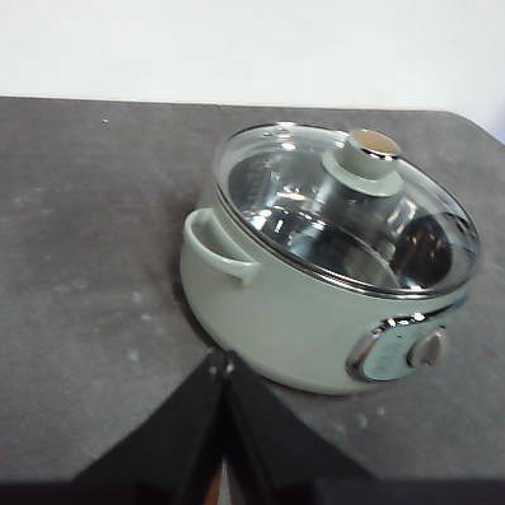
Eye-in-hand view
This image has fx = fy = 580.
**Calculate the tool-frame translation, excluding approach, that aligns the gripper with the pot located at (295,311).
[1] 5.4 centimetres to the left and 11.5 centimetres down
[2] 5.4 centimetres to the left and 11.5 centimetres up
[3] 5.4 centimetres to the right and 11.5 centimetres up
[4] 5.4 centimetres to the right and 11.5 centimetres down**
4

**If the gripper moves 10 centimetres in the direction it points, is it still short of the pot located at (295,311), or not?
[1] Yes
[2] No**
1

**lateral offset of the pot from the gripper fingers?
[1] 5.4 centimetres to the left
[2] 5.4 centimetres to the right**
2

